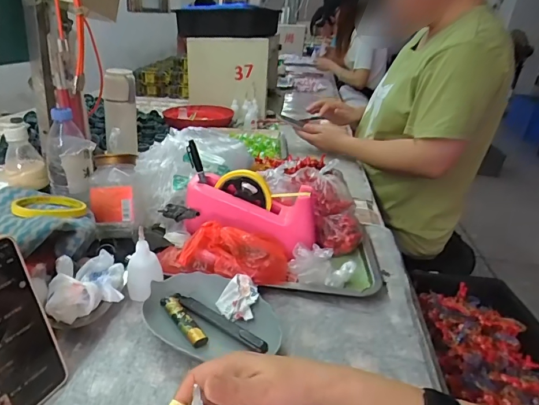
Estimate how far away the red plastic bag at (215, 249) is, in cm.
52.2
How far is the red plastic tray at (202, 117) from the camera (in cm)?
133.9
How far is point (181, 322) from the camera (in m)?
0.455
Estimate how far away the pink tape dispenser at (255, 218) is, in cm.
58.4
